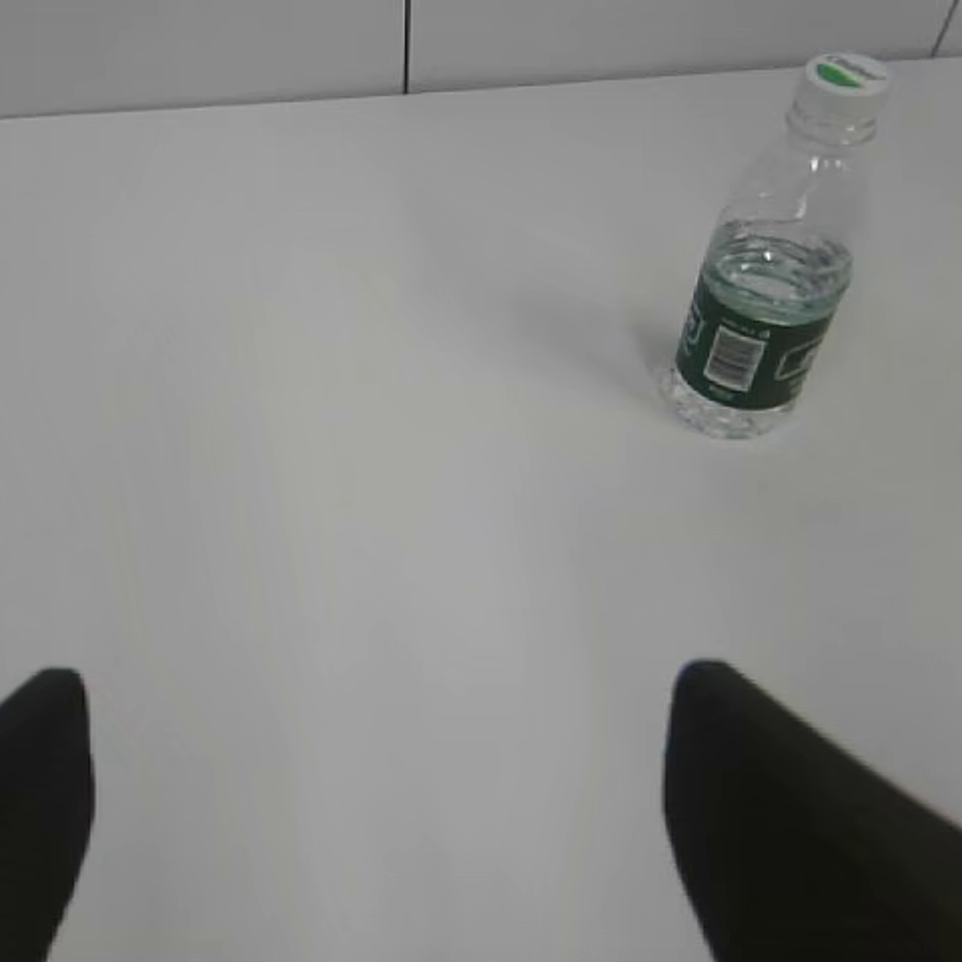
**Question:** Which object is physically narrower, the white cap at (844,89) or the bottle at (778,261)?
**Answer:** The white cap.

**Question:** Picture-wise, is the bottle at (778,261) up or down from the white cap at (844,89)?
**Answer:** Down.

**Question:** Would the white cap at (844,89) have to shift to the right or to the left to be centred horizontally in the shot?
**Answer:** Left.

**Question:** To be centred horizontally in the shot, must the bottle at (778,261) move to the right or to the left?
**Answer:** Left.

